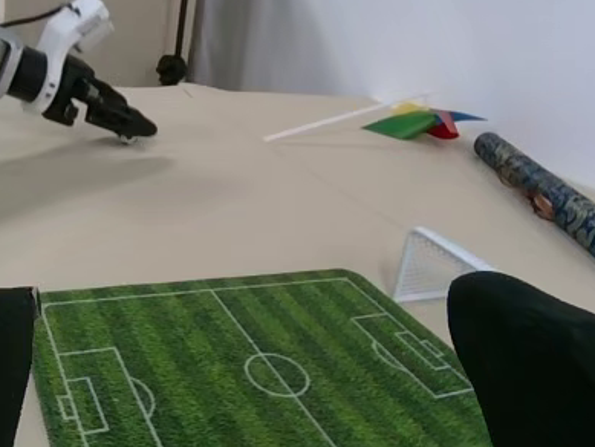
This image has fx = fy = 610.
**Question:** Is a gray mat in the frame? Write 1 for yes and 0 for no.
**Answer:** 0

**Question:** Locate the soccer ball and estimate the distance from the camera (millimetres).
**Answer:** No soccer ball in this image

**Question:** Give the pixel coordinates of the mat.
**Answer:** (247,411)

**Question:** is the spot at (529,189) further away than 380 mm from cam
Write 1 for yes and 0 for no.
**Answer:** 1

